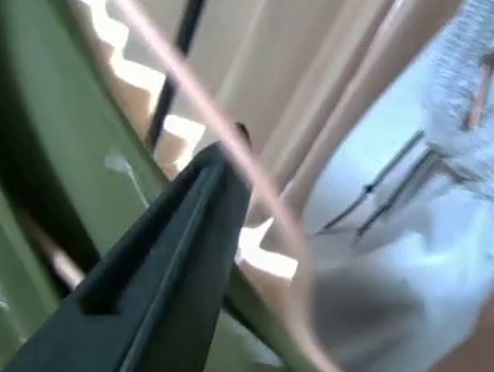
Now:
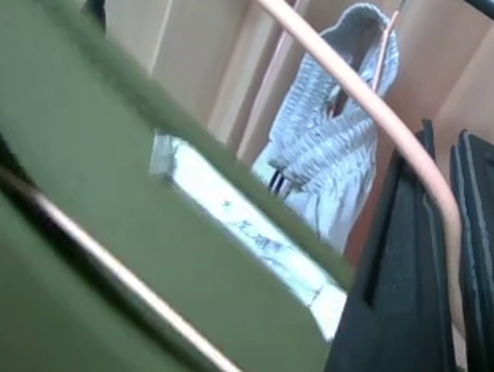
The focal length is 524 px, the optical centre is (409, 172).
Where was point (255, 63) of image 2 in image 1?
out of view
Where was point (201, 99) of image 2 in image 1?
[324, 15]
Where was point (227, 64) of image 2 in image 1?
out of view
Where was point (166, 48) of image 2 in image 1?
out of view
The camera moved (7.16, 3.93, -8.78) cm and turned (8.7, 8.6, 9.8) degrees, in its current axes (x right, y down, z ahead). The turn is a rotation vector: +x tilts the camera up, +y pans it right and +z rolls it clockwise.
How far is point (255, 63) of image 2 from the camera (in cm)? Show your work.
In image 1: out of view, so can't triangulate
Depth ~ 80.5 cm
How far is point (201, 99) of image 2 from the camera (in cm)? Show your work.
In image 1: (324, 15)
Lens distortion: small
Without the rotation = (324, 15) rotated by (-8.7, -8.6, -9.8) degrees = (226, 117)
Disparity in x = 226 - 201 = 25 px
Pixels from centre = 226 - 409 = -183 px
Depth = (focal length * move right - pixels from centre * move ahead) / disparity = (524 * 7.16 - (-183) * (-8.78)) / 25 = (3751.84 - 1606.74) / 25 = 2145.1 / 25 = 85.8 cm
